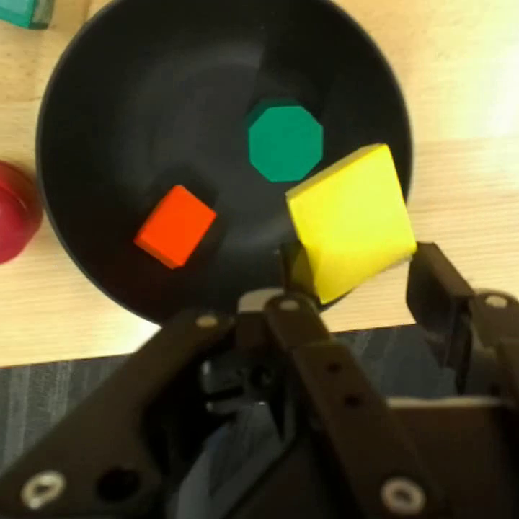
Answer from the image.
need width of the red block @ <176, 225>
A rough figure will do.
Answer: 3 cm.
Which of these is closer to the viewer: the yellow block @ <352, 223> or the red block @ <176, 225>?
Answer: The yellow block.
how far away is the bowl @ <104, 116> from the camera in this shot
A rough figure will do.
Answer: 27 cm.
